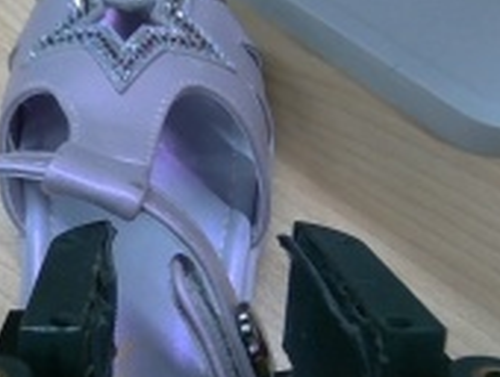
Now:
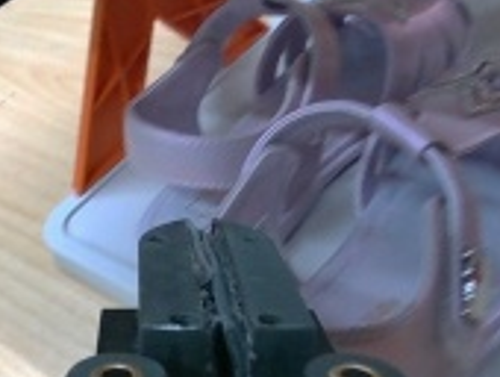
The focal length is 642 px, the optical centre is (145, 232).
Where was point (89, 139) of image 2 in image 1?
out of view
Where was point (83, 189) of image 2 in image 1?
out of view
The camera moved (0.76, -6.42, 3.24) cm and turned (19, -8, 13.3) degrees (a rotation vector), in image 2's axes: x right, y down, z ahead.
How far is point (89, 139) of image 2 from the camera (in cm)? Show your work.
Same point in image 1: out of view, so can't triangulate
Depth ≈ 27.8 cm
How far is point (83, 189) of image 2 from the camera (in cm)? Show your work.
Same point in image 1: out of view, so can't triangulate
Depth ≈ 28.6 cm
